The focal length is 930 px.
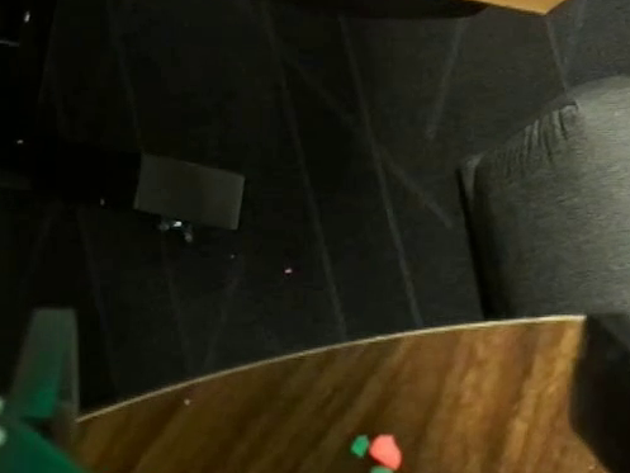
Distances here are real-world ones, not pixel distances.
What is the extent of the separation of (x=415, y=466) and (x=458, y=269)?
1116mm

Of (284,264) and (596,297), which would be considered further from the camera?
(284,264)

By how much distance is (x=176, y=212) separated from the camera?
1.135 m

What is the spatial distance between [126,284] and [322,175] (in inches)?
11.95

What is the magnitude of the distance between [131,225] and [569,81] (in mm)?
649

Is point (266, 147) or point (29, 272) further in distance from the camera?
point (266, 147)

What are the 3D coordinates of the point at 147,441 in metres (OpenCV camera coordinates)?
(-0.036, 0.044, 0.195)

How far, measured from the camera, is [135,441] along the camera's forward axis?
0.194 meters

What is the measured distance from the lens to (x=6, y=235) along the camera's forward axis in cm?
116.6

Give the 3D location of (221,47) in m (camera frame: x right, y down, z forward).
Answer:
(-0.128, -0.256, 1.258)

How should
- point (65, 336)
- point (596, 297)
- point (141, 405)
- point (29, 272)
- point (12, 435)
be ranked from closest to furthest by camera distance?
point (12, 435) < point (65, 336) < point (141, 405) < point (596, 297) < point (29, 272)

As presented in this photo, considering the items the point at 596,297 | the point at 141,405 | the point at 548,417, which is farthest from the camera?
the point at 596,297

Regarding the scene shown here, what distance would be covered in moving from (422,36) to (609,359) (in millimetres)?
1220

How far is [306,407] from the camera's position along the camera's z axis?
206mm

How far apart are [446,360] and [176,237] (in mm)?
1025

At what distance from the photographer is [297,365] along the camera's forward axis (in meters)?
0.207

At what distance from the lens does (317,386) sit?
207 millimetres

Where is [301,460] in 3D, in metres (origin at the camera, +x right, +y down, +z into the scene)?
(-0.003, 0.049, 0.204)

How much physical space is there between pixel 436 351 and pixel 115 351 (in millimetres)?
1014

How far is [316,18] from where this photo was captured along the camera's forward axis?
1.299m

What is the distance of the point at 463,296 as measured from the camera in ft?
4.309

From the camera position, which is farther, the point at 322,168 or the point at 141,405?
the point at 322,168

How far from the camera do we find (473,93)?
1.348 m
